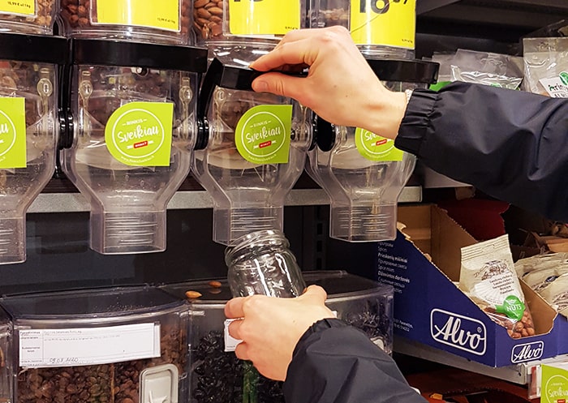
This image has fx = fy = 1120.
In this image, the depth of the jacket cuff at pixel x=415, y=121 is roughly 1.36 m.
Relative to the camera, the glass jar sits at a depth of 1.38 m.
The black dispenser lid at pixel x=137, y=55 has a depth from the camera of 1.28 m.
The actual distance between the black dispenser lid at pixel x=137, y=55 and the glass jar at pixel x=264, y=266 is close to 0.30 m.
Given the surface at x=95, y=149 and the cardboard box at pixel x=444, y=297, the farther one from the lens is the cardboard box at pixel x=444, y=297.
